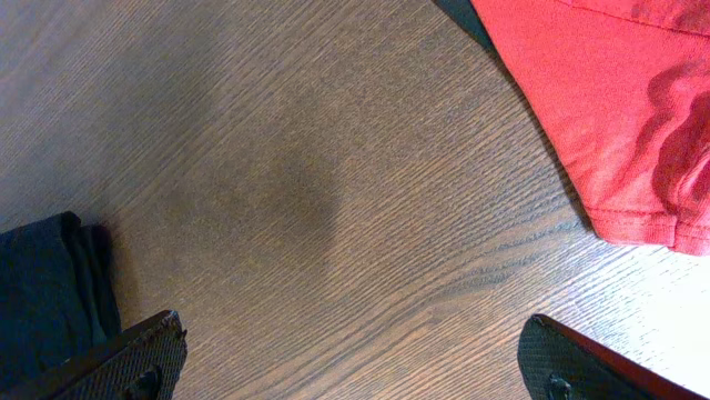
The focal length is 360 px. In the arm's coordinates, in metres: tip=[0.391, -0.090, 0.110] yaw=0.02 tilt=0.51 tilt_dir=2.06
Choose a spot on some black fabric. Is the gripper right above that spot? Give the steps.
Black fabric: at (58, 303)
Spot straight below the gripper: (402, 262)
Error right in the picture ~ -0.250 m
Error up in the picture ~ -0.041 m
Picture right, in the arm's axes = (cos(yaw), sin(yaw)) = (cos(0.02), sin(0.02)) = (1.000, 0.020)
Picture up, in the arm's axes = (-sin(yaw), cos(yaw)) = (-0.020, 1.000)
Move = error right * picture right + error up * picture up = -0.250 * (1.000, 0.020) + (-0.041) * (-0.020, 1.000) = (-0.249, -0.046) m
New position = tip + move = (0.391, -0.090) + (-0.249, -0.046) = (0.142, -0.136) m
Distance to move = sqrt((-0.249)**2 + (-0.046)**2) = 0.253 m
Lined up (within 0.02 m)? 0.253 >= 0.02, so no
